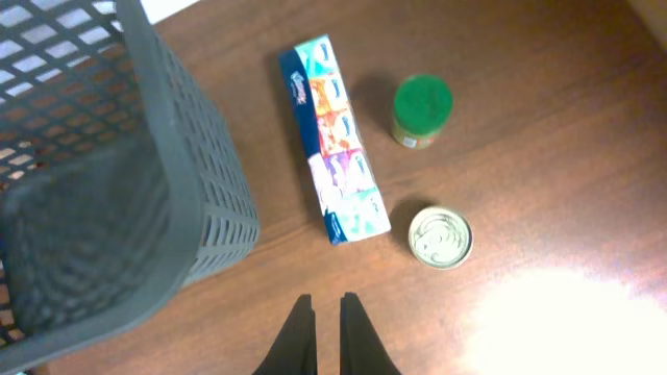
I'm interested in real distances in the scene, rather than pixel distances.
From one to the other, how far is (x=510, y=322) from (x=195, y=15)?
2.114 ft

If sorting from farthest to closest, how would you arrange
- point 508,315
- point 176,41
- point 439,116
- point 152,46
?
point 176,41, point 508,315, point 439,116, point 152,46

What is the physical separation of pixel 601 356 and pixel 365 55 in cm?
48.9

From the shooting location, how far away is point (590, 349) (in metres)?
0.40

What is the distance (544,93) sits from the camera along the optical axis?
45.7 centimetres

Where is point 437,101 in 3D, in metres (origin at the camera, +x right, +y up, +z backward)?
(0.123, 0.098, -0.388)

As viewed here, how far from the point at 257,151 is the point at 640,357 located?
1.764 feet

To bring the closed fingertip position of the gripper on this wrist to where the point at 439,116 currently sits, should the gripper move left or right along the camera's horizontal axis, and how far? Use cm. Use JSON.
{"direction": "right", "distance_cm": 12.5}

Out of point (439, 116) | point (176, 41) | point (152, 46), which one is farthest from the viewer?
point (176, 41)

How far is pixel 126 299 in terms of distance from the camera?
0.18 meters

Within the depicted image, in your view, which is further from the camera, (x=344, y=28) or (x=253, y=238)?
(x=344, y=28)

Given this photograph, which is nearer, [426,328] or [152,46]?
[152,46]

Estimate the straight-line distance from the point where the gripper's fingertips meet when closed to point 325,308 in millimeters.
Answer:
370

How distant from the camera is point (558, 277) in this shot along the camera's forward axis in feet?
1.36

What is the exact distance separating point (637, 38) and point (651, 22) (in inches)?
1.03

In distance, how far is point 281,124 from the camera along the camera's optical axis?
49.7 centimetres

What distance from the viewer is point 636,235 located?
16.23 inches

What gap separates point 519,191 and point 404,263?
176mm

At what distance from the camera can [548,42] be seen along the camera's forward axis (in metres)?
0.47

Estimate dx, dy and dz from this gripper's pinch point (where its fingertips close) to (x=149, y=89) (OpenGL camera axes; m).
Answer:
(-0.112, 0.095, -0.113)

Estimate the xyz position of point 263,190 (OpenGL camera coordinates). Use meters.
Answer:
(-0.096, -0.005, -0.482)

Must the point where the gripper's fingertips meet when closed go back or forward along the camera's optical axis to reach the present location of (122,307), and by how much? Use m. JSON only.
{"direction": "forward", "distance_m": 0.089}

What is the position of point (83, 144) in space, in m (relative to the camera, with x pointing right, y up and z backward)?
(-0.344, 0.059, -0.468)

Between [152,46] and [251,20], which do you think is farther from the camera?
[251,20]

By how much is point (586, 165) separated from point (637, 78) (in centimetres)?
13.9

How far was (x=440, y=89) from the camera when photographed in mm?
390

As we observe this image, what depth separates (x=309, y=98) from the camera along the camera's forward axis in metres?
0.44
